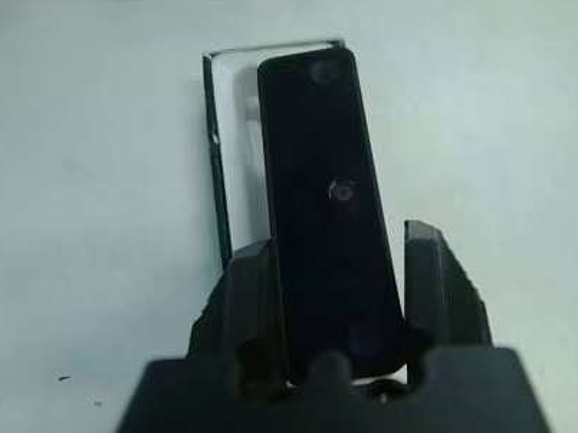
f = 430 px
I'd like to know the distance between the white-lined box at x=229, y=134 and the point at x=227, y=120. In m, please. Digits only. 0.005
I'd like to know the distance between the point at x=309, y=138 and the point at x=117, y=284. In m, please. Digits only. 0.090
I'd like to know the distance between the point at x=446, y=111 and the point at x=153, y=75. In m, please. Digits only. 0.116
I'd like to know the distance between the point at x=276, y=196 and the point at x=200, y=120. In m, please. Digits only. 0.075
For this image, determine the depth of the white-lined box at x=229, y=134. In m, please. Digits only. 0.148
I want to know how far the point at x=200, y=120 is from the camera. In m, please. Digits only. 0.174
